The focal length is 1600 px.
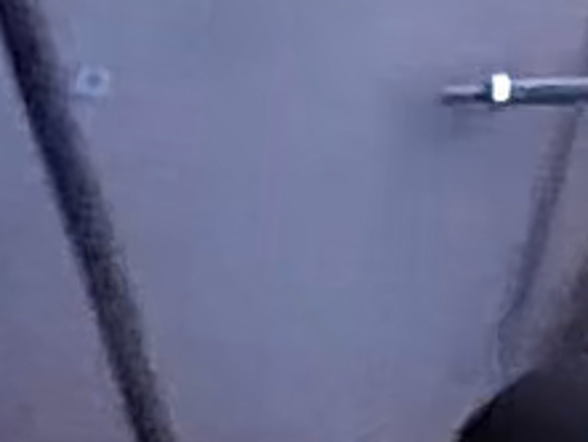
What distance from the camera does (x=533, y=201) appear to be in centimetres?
93.6

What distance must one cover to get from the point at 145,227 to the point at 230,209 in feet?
0.17

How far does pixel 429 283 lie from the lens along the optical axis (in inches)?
36.06

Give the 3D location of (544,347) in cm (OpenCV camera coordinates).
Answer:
(14.2, 7.2, 90.4)

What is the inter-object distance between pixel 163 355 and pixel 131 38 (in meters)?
0.23

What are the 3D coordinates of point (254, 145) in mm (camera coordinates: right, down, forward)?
(-23, -45, 964)

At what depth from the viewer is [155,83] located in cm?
100.4

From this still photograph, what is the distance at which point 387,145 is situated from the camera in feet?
3.15

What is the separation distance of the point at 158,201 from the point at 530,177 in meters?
0.22

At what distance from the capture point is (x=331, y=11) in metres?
1.03

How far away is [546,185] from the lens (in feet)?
3.09

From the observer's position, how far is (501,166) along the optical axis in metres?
0.95

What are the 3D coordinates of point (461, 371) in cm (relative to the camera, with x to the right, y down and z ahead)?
(9.4, 8.4, 89.6)

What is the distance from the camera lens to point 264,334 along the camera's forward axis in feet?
2.96

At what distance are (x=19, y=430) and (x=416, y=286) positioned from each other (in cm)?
23.7

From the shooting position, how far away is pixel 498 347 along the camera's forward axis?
0.90m

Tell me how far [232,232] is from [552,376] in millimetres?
297

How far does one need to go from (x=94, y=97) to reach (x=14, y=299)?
0.14 m
